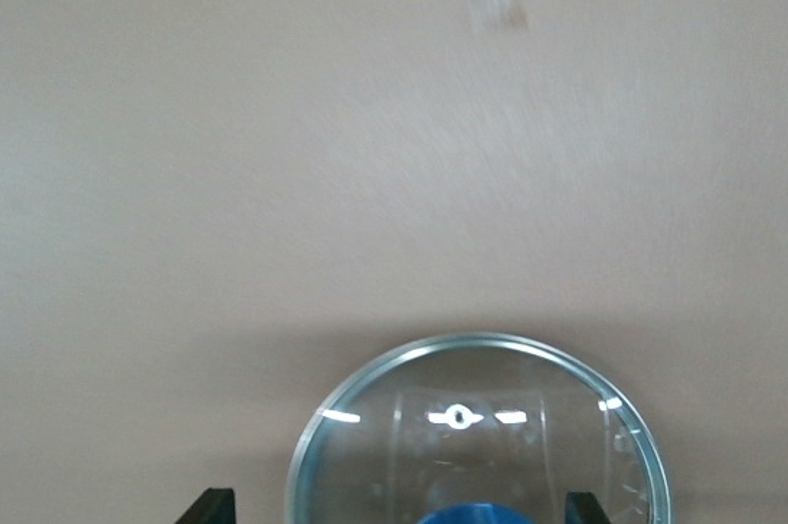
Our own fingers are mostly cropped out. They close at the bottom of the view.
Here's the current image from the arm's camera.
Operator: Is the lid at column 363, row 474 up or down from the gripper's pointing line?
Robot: down
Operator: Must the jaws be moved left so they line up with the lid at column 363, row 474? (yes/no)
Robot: yes
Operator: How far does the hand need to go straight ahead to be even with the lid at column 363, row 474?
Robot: roughly 8.4cm
